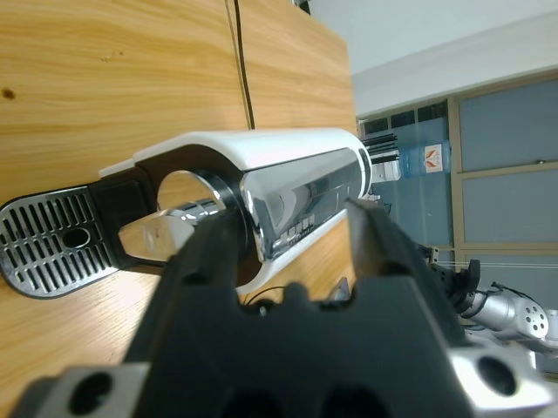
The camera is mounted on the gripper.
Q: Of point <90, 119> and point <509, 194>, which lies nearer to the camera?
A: Point <90, 119>
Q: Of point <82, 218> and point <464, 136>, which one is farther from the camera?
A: Point <464, 136>
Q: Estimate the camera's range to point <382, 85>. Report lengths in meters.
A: 2.03 meters
